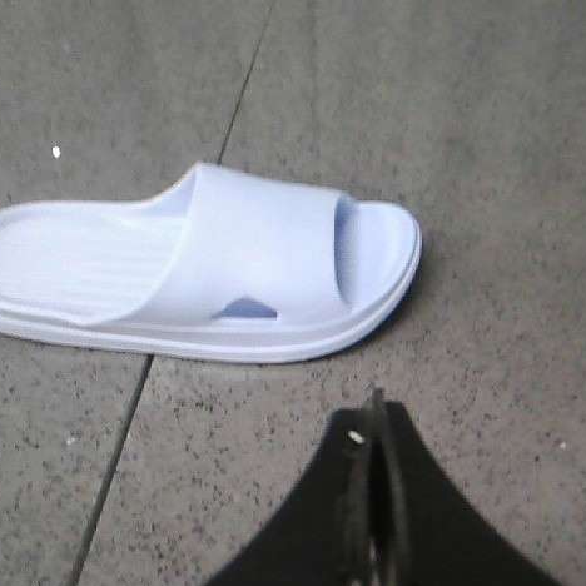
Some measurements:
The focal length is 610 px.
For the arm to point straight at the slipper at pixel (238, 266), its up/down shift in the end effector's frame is 22 millimeters down.
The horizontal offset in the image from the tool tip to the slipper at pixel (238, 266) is 60 millimeters to the left.
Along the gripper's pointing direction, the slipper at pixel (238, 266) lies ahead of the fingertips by 175 millimeters.
